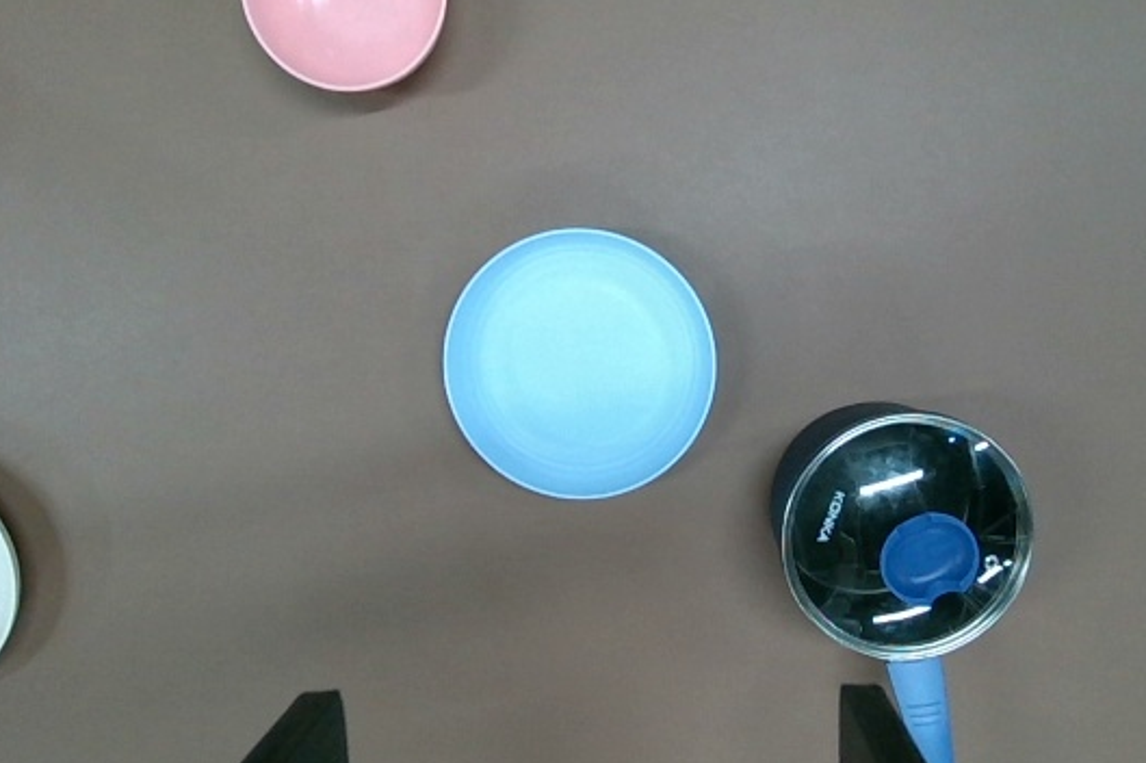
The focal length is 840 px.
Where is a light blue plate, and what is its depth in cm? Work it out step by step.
Position in the image: (579, 367)
Opposite edges: (443, 364), (718, 364)
Size in the image = 718 - 443 = 275 px
True size ~ 20.0 cm
Distance from the camera = focal length * true size / size in the image = 840 * 20.0 / 275 = 61.1 cm
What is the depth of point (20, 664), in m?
0.660
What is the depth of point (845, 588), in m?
0.510
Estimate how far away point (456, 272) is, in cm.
62.4
